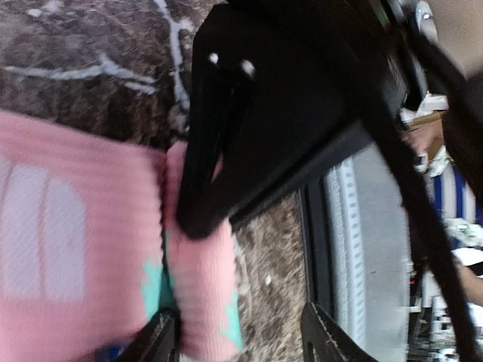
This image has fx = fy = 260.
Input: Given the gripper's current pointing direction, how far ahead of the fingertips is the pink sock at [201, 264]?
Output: Around 0.2 inches
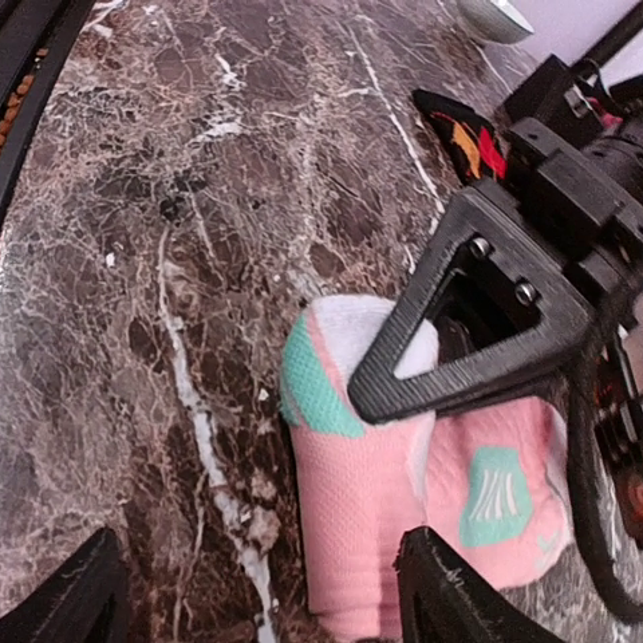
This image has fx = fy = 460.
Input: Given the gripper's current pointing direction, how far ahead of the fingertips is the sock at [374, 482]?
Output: Around 1.1 inches
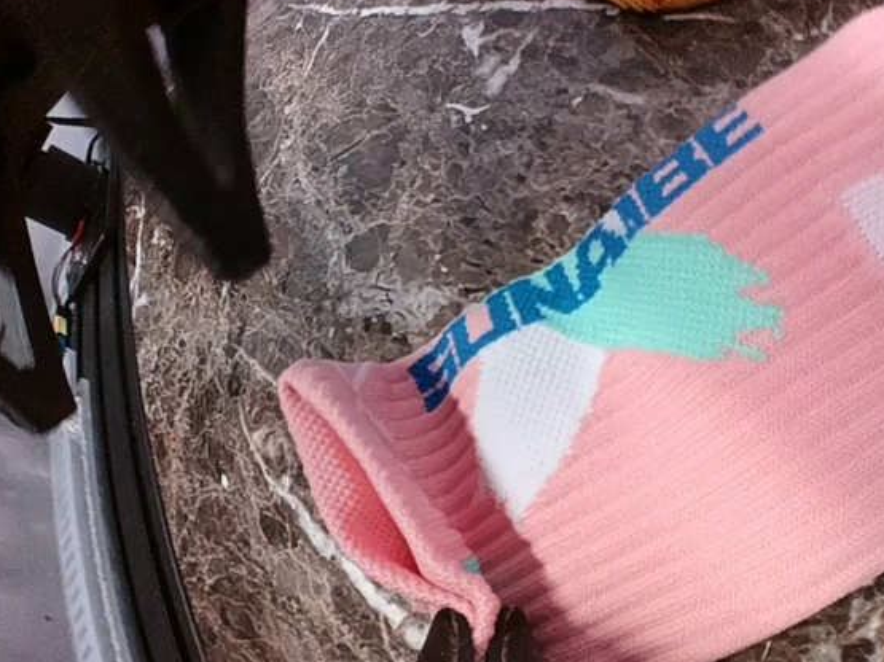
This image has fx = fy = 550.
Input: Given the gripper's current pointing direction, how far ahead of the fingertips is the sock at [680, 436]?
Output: Around 0.3 inches
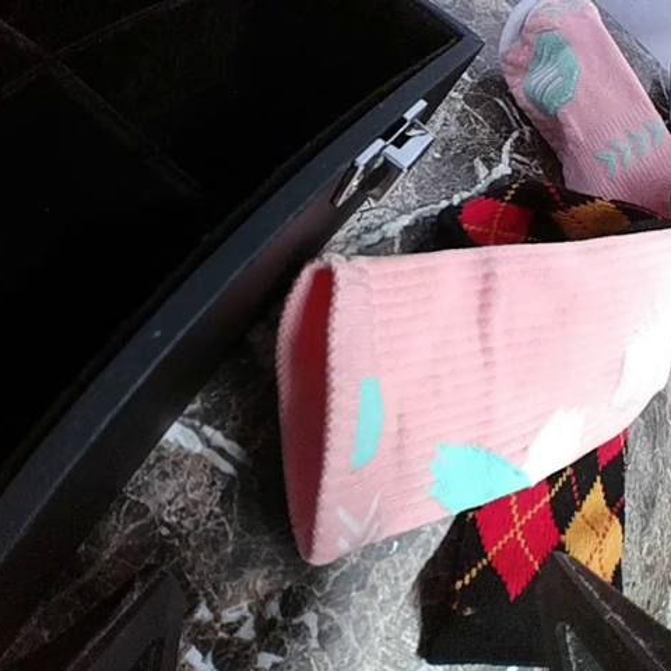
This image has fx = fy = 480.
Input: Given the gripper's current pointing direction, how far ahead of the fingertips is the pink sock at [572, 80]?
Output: Around 6.6 inches
